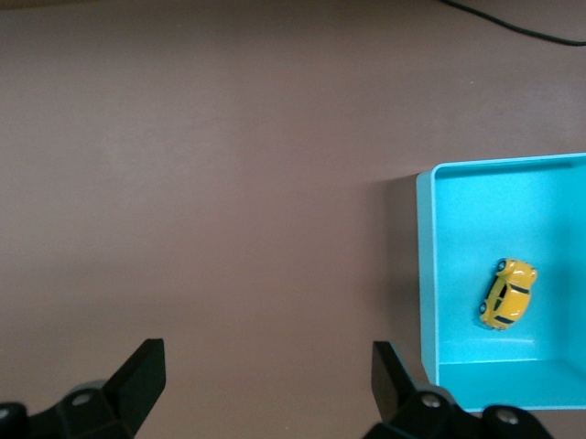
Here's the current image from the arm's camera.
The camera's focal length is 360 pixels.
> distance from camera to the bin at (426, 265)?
approx. 498 mm
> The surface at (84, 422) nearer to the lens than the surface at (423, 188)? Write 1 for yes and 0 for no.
1
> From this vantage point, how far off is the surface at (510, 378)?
approx. 517 mm
